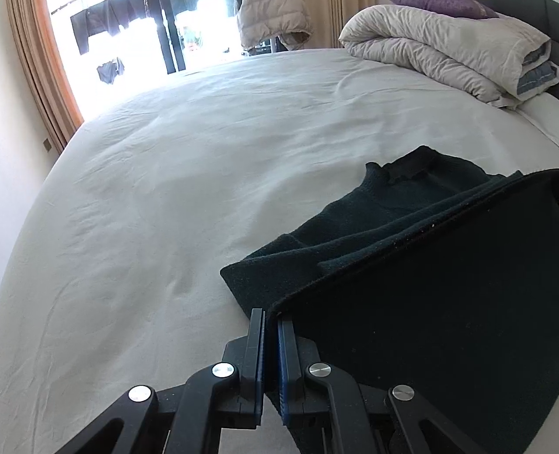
From the camera, how far is the spot at x=153, y=64? (in centimetres)

The scene depth at the spot at x=153, y=64 is 238.2 centimeters.

Need the closer of the spot at x=364, y=60 and the spot at x=274, y=20 to the camera.

Depth-wise, of the spot at x=364, y=60 and the spot at x=274, y=20, the nearer is the spot at x=364, y=60.

What is the distance between the spot at x=334, y=232 and the spot at x=364, y=60, measured point to point? (in centimetres)

Straight-line distance, the spot at x=334, y=232 to the spot at x=364, y=60: 123.4 centimeters.

